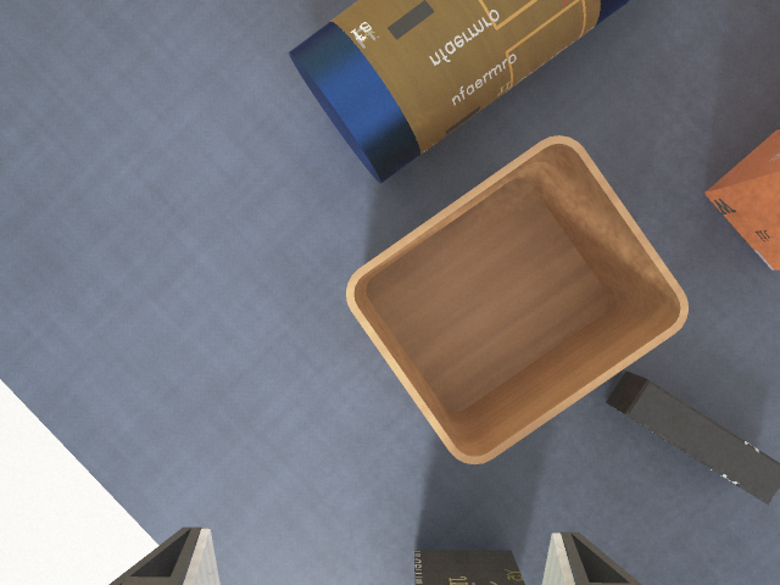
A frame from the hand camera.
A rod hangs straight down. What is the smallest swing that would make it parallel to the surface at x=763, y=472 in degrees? 90
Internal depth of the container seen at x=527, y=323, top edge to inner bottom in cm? 6
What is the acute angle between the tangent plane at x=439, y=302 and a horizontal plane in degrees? 0
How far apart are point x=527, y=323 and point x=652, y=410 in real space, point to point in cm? 5
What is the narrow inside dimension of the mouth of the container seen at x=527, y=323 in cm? 6
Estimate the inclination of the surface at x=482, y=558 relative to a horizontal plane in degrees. 90
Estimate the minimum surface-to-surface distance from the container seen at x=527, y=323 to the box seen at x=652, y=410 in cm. 2
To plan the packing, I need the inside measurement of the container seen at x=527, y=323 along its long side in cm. 7
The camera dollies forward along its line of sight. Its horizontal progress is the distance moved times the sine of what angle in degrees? 2
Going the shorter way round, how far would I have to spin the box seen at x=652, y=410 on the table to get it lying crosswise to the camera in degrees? 32
